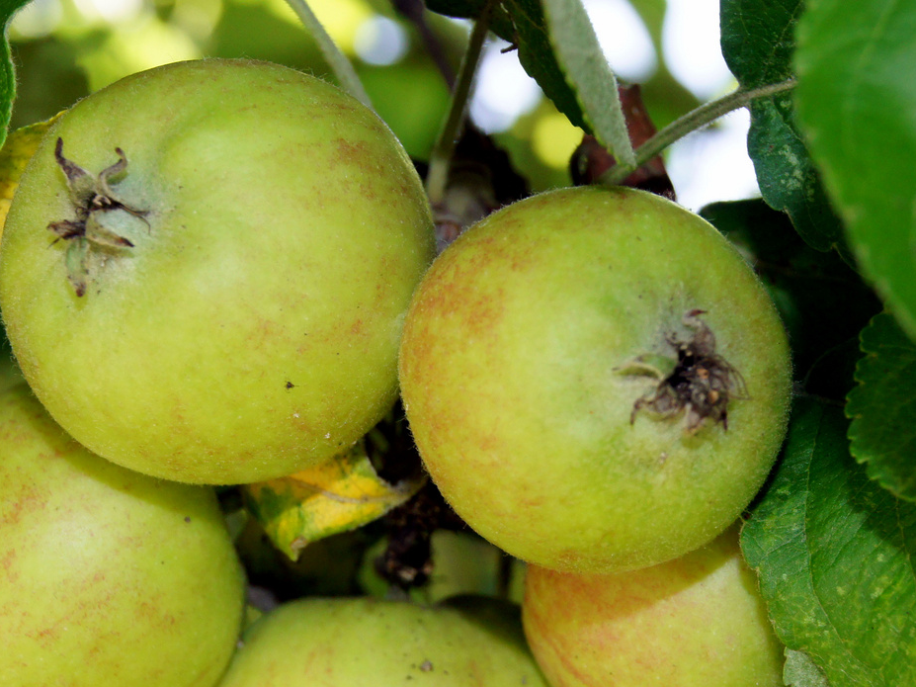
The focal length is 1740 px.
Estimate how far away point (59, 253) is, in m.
0.243
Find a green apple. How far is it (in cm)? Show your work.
Pixel: (215, 272)
Edges: (58, 419), (373, 115)
Apparent size = sqrt((373 - 58)^2 + (419 - 115)^2) = 438 px
Real size: about 6.2 cm
Distance from the camera = focal length * real size / apparent size = 1740 * 6.2 / 438 = 24.6 cm
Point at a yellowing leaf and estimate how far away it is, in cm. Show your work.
Pixel: (325, 499)
Edges: (254, 517), (423, 480)
Apparent size = sqrt((423 - 254)^2 + (517 - 480)^2) = 173 px
Real size: about 2.8 cm
Distance from the camera = focal length * real size / apparent size = 1740 * 2.8 / 173 = 28.2 cm
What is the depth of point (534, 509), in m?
0.233
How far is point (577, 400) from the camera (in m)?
0.227
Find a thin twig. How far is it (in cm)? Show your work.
Pixel: (692, 126)
Edges: (599, 179), (796, 79)
Apparent size = sqrt((796 - 599)^2 + (179 - 79)^2) = 221 px
Real size: about 3.1 cm
Distance from the camera = focal length * real size / apparent size = 1740 * 3.1 / 221 = 24.4 cm
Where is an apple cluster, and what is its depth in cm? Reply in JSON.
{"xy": [280, 368], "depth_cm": 24.4}
